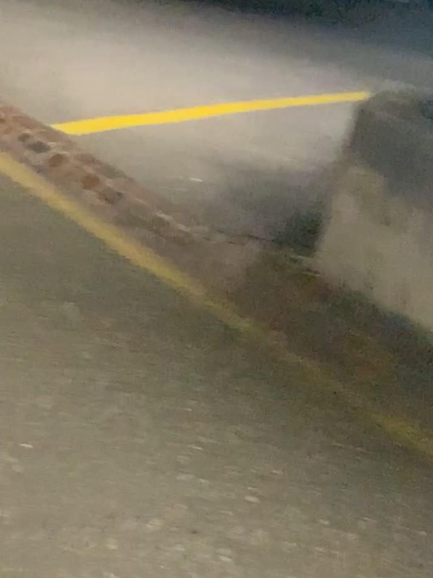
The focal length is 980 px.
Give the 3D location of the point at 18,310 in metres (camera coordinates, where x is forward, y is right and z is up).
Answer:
(3.21, -0.66, -0.07)

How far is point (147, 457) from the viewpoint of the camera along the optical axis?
258 cm

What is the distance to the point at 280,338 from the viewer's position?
3462mm

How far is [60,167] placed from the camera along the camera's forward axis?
15.1 feet

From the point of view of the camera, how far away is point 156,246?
13.2ft

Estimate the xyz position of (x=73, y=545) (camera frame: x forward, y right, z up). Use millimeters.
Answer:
(2188, -325, -583)

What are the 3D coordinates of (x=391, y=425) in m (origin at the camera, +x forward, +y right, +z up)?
(3.05, 0.54, -0.42)

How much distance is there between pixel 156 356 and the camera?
3.13 m

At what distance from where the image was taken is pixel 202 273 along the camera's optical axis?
12.7ft

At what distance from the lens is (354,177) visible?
3.85 m

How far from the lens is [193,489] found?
98.1 inches

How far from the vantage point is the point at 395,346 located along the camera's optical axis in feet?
11.7
